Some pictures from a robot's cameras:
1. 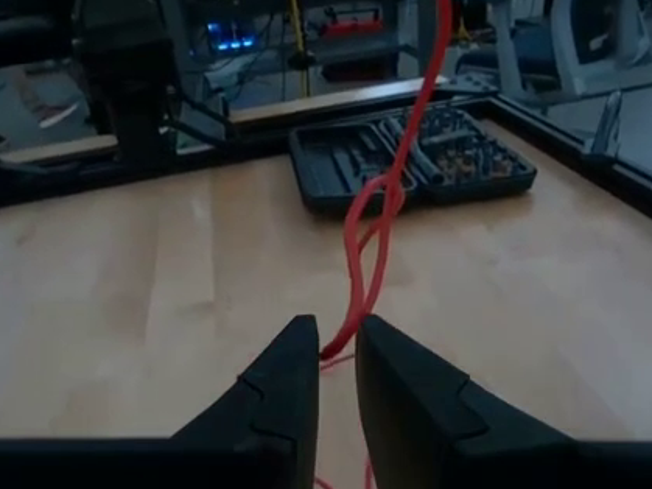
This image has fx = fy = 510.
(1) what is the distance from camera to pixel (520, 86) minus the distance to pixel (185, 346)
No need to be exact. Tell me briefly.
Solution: Around 1.50 m deeper.
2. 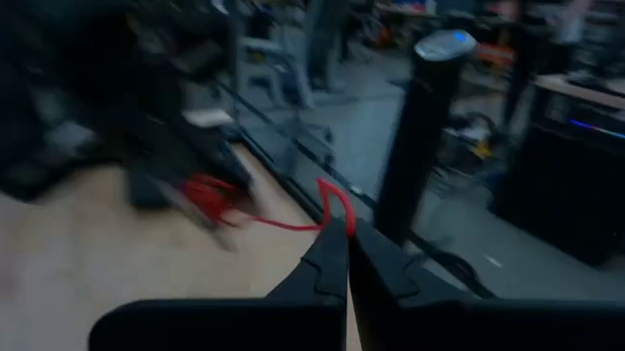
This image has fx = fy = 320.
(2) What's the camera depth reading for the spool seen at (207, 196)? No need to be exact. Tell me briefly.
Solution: Depth: 0.21 m.
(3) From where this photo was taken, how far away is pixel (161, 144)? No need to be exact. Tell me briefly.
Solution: Maybe 0.21 m.
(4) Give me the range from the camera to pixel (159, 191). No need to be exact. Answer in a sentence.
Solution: The camera is 0.48 m from pixel (159, 191).
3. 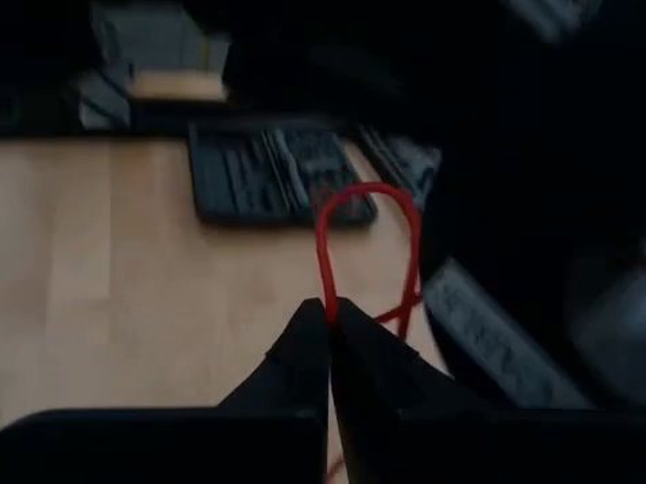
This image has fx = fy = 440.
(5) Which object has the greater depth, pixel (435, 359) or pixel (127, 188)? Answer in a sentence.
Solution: It's pixel (127, 188).
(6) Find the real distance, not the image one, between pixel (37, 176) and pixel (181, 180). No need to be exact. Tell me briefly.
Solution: approx 0.14 m
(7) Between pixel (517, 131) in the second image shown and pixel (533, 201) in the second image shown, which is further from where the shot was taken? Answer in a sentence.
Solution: Pixel (517, 131) in the second image shown is deeper.
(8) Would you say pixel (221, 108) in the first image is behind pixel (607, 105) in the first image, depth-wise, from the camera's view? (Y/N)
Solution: Y.
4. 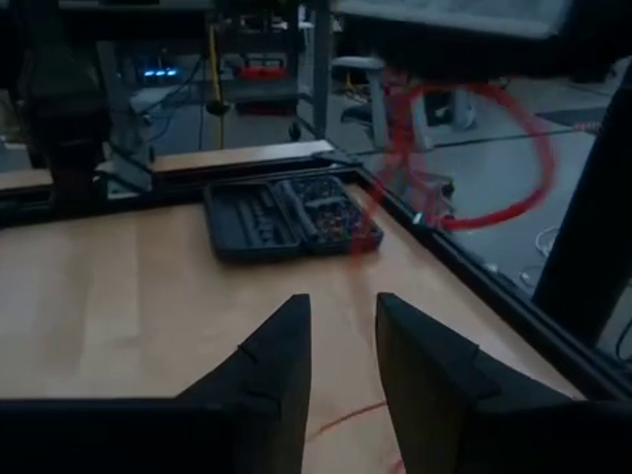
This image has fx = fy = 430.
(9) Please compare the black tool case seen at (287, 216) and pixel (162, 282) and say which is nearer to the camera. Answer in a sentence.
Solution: Pixel (162, 282) sits closer.
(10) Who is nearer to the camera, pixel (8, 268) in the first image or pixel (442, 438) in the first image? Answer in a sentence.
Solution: Pixel (442, 438) in the first image sits closer.
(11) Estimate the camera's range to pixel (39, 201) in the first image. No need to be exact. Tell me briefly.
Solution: Depth: 0.49 m.
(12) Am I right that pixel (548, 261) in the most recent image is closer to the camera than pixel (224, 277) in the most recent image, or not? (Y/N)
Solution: N.
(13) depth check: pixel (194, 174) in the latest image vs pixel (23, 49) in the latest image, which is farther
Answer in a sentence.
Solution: Pixel (194, 174) in the latest image is deeper.
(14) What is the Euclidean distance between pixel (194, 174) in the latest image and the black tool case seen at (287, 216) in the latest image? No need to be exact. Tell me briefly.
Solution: approx 0.18 m
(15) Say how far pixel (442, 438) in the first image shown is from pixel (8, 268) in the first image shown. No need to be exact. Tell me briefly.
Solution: Straight line: 0.42 m.
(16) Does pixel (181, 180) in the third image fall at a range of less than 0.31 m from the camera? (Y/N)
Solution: N.
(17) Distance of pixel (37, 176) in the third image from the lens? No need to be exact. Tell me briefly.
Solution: Looks like 0.40 m.
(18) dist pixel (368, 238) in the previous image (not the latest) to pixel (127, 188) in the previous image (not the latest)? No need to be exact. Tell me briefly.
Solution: Around 0.24 m, point to point.
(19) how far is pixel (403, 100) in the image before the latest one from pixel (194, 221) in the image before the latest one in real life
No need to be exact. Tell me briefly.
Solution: roughly 0.34 m
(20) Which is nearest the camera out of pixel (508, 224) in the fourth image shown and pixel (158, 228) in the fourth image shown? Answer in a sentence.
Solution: It's pixel (158, 228) in the fourth image shown.
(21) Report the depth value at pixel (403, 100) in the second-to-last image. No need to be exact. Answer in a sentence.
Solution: The camera is 0.09 m from pixel (403, 100) in the second-to-last image.
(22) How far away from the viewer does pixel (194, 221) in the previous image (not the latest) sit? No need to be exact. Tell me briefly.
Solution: 0.40 m or so.
